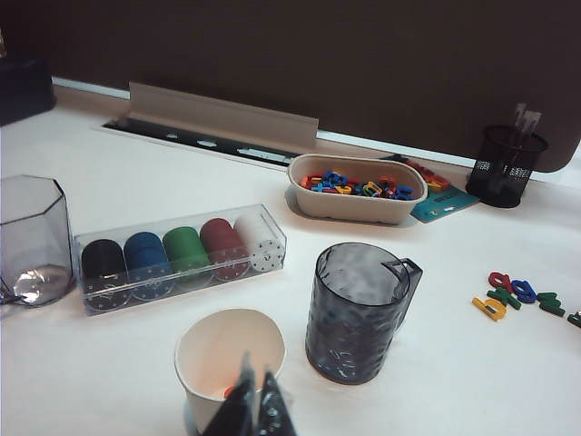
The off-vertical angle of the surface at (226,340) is 7°.
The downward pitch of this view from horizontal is 34°.
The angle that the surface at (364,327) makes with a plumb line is 1°.
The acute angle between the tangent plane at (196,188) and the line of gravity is 90°.
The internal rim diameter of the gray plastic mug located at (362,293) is 0.07 m.
